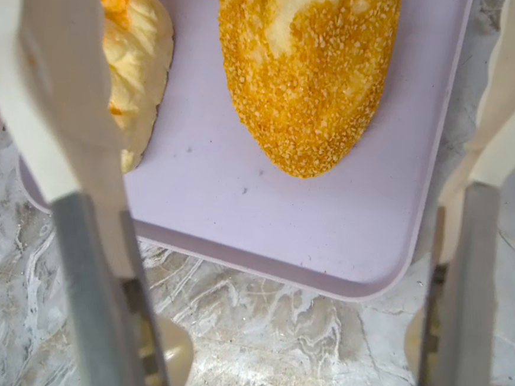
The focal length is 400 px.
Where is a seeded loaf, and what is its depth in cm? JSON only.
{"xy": [308, 39], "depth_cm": 19.3}
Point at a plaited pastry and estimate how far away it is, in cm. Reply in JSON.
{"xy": [137, 58], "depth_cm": 22.8}
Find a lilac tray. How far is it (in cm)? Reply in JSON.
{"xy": [271, 236], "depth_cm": 24.9}
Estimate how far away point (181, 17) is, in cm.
26.1
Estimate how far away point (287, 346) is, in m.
0.250
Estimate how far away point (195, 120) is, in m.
0.259
